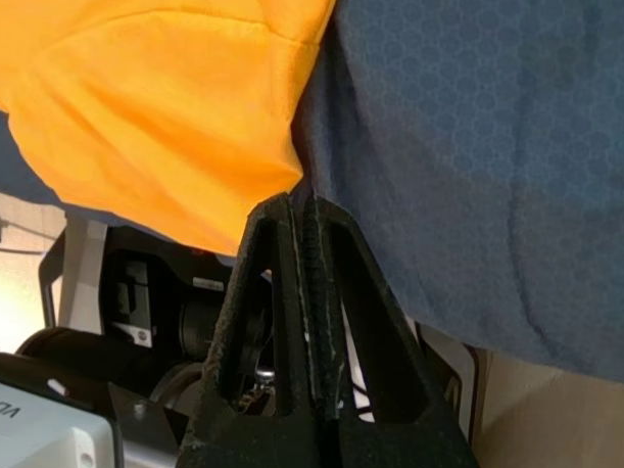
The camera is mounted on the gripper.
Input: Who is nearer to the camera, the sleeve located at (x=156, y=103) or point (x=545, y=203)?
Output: point (x=545, y=203)
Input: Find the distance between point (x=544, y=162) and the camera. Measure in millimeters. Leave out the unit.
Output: 237
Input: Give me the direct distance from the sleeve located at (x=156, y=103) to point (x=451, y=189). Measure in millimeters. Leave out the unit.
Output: 131
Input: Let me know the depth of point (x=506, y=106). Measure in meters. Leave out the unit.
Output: 0.235
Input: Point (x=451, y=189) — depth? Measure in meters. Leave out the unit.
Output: 0.251
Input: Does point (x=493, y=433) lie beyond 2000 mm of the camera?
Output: No.
